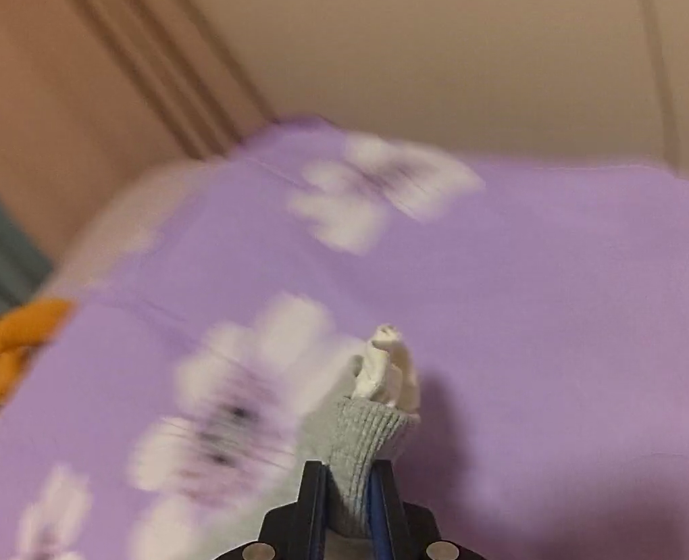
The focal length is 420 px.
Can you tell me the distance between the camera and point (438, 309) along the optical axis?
0.257m

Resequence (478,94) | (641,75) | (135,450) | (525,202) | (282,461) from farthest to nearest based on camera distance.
1. (478,94)
2. (641,75)
3. (135,450)
4. (525,202)
5. (282,461)

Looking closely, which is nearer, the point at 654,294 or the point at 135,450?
the point at 654,294

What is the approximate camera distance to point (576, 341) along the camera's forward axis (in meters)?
0.190

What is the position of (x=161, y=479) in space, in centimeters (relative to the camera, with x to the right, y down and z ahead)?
(-14.4, 14.7, 27.2)

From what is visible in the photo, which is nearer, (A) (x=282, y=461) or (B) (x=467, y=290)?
(A) (x=282, y=461)

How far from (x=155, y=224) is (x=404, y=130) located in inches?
28.86

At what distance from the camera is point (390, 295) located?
0.292m

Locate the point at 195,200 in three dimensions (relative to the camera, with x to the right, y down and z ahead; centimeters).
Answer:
(-20.8, -12.0, 56.2)

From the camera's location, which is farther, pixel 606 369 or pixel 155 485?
pixel 155 485

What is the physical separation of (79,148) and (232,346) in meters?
1.136

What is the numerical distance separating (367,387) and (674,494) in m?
0.139

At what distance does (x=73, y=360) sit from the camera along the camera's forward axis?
18.00 inches

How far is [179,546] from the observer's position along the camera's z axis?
0.214 m

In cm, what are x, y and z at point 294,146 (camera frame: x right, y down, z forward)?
(-7.0, -19.5, 58.3)

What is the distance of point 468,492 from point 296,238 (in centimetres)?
31.7

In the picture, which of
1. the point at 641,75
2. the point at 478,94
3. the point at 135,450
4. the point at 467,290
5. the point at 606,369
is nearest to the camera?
the point at 606,369

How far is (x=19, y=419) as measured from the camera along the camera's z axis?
434 millimetres

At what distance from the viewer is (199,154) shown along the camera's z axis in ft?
4.270

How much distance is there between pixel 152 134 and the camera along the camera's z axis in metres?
1.206

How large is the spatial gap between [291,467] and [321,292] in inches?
6.19

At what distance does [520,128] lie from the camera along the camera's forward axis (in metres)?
0.803

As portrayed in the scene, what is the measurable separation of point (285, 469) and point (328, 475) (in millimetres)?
135
